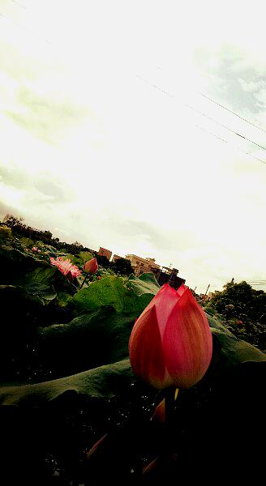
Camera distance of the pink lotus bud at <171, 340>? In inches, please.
15.0 in.
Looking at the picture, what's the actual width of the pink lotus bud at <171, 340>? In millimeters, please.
83 mm.
